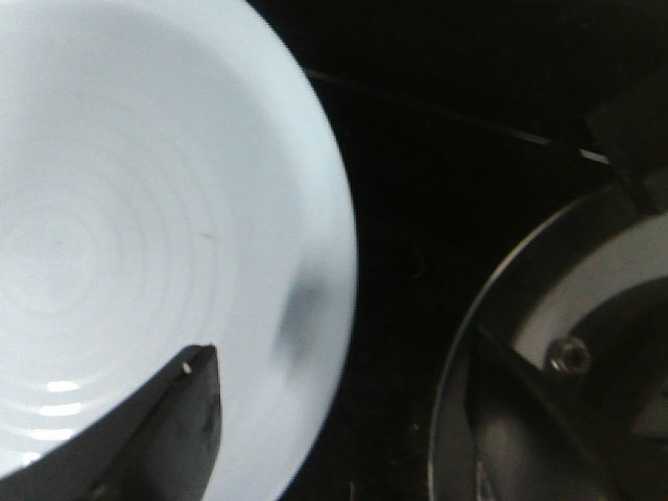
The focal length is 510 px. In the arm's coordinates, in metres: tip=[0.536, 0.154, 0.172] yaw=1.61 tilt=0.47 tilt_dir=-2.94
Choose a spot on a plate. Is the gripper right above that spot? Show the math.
Plate: at (177, 213)
Spot straight below the gripper: (347, 370)
Error right in the image ≈ -0.049 m
Error up in the image ≈ 0.044 m
Image right, in the arm's axes = (cos(yaw), sin(yaw)) = (cos(1.61), sin(1.61)) = (-0.039, 0.999)
Image up, in the arm's axes = (-sin(yaw), cos(yaw)) = (-0.999, -0.039)
Move = error right · image right + error up · image up = -0.049 · (-0.039, 0.999) + 0.044 · (-0.999, -0.039) = (-0.042, -0.051) m
Target = tip + move = (0.536, 0.154) + (-0.042, -0.051) = (0.494, 0.103) m
Distance to move = √((-0.042)² + (-0.051)²) = 0.066 m
Lined up (within 0.02 m)? 0.066 ≥ 0.02, so no
